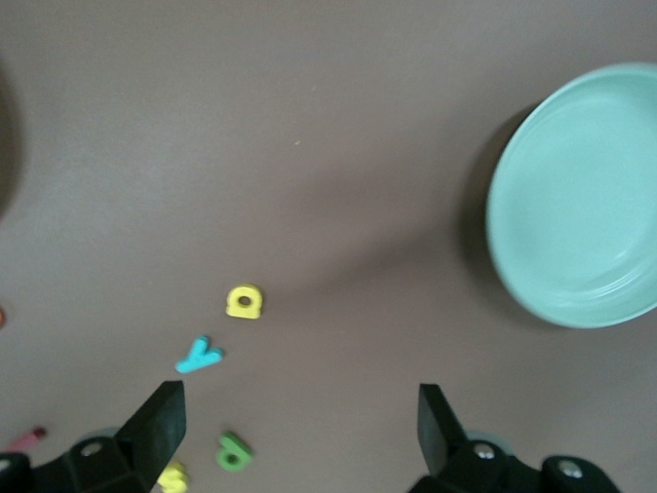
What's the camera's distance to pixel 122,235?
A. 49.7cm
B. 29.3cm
B. 29.3cm

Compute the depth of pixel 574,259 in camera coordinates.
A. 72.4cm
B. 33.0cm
B. 33.0cm

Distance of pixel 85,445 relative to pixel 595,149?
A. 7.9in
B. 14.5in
B. 14.5in

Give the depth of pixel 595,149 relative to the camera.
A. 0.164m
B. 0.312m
B. 0.312m

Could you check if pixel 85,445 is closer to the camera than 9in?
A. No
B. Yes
B. Yes

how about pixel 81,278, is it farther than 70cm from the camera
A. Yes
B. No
B. No

